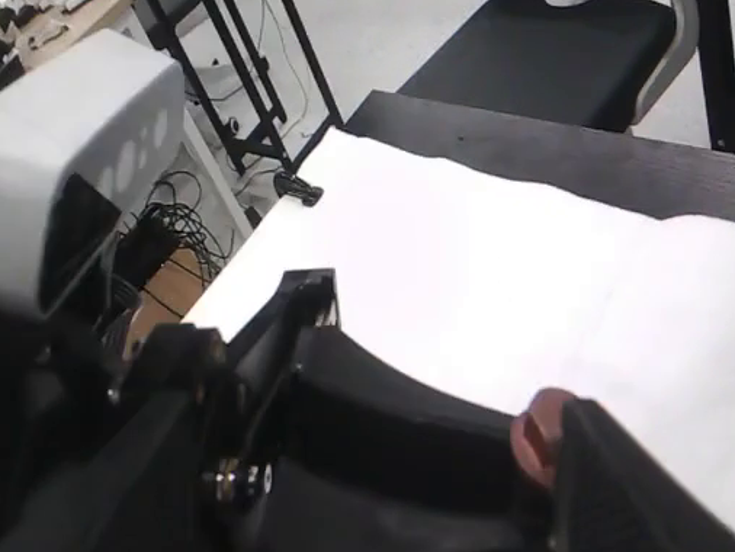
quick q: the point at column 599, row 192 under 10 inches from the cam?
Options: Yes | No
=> No
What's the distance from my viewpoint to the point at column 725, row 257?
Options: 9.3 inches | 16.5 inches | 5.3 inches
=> 16.5 inches
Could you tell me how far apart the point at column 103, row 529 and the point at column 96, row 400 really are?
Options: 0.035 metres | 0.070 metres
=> 0.070 metres
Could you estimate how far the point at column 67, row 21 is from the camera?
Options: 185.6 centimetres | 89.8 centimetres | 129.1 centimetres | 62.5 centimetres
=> 129.1 centimetres
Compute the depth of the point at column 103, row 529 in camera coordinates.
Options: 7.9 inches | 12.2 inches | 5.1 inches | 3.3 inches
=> 3.3 inches
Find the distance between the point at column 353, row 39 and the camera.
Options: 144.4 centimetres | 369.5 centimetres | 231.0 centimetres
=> 231.0 centimetres
